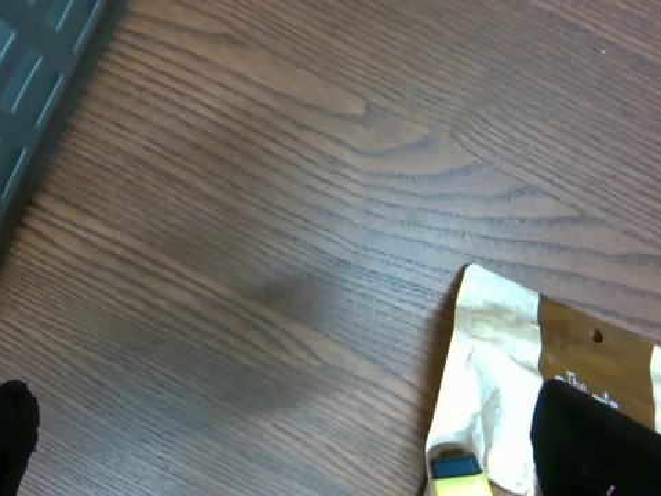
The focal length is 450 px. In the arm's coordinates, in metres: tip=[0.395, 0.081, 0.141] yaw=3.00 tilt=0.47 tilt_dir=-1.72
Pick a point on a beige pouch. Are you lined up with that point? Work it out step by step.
Beige pouch: at (526, 342)
Going straight down, the gripper lands at: (272, 315)
Gap right in the image ≈ 0.130 m
Gap up in the image ≈ -0.010 m
Image right, in the arm's axes = (cos(yaw), sin(yaw)) = (cos(3.00), sin(3.00)) = (-0.990, 0.141)
Image up, in the arm's axes = (-sin(yaw), cos(yaw)) = (-0.141, -0.990)
Move = gap right × image right + gap up × image up = 0.130 × (-0.990, 0.141) + (-0.010) × (-0.141, -0.990) = (-0.127, 0.028) m
Goal = tip + move = (0.395, 0.081) + (-0.127, 0.028) = (0.268, 0.109) m
Distance to move = √((-0.127)² + 0.028²) = 0.130 m
Lined up (within 0.02 m)? 0.130 ≥ 0.02, so no
